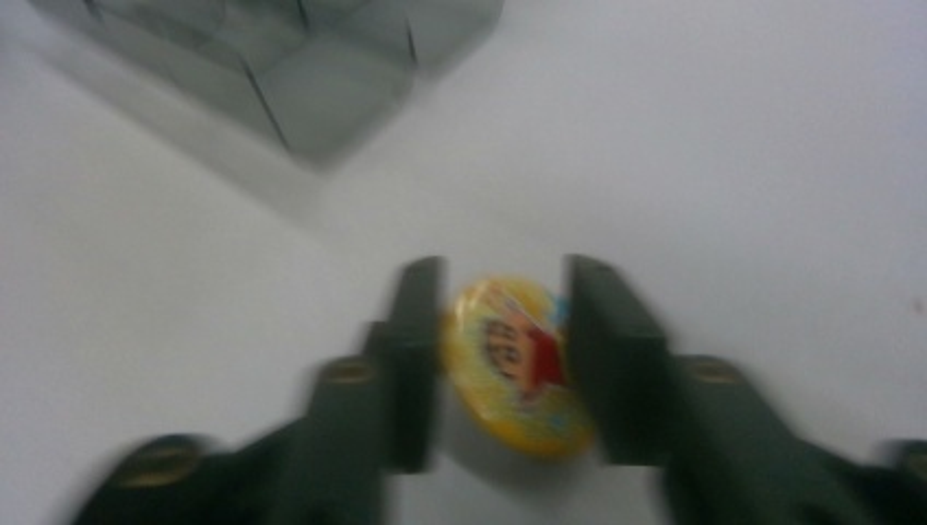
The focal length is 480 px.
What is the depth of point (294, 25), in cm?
21.9
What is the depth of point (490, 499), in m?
0.104
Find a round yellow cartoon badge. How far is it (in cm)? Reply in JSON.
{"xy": [506, 316], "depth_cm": 9.5}
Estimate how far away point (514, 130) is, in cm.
16.8
